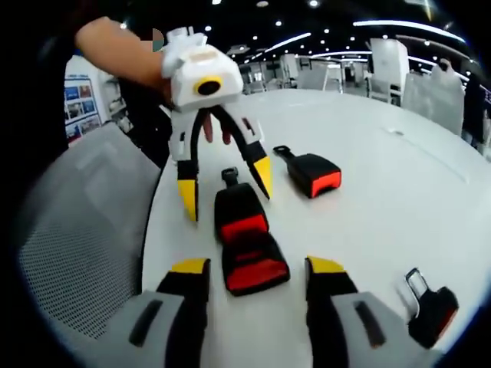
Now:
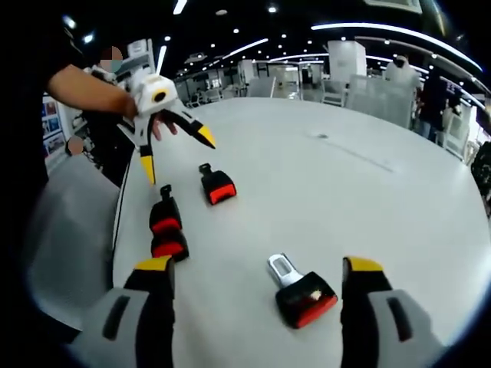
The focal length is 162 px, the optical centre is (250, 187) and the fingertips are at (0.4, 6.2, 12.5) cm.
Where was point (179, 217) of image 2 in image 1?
[264, 212]
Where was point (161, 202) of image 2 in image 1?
[227, 189]
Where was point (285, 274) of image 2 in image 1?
[421, 291]
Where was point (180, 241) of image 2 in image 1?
[273, 246]
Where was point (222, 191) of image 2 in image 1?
[326, 180]
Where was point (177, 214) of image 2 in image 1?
[261, 207]
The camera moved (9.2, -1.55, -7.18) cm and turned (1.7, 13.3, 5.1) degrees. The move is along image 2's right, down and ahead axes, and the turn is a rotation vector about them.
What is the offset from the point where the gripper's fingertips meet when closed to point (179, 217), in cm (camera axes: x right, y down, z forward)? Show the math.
Match in image 1: (264, 212)
Lens distortion: too large to triangulate
Estimated depth ≈ 24.5 cm
Right of the camera ≈ -11.6 cm
Down from the camera ≈ 4.9 cm
Offset = (right, down, depth) - fingertips = (-11.6, 4.9, 24.5) - (0.4, 6.2, 12.5) = (-12.0, -1.3, 12.0) cm
Is that point where the fingertips would close? no
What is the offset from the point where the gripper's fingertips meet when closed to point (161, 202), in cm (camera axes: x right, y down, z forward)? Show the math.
Match in image 1: (227, 189)
Lens distortion: too large to triangulate
Estimated depth ≈ 25.9 cm
Right of the camera ≈ -16.0 cm
Down from the camera ≈ 2.6 cm
Offset = (right, down, depth) - fingertips = (-16.0, 2.6, 25.9) - (0.4, 6.2, 12.5) = (-16.4, -3.6, 13.4) cm
Is that point where the fingertips would close? no
